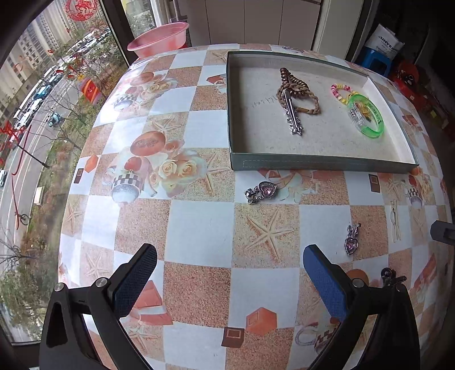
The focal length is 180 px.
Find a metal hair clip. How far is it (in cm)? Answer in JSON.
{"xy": [266, 189], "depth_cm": 17.4}
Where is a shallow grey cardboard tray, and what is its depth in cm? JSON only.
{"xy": [242, 159], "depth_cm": 16.2}
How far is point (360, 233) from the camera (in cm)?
15.7
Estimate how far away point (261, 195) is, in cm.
17.1
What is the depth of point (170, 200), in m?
0.180
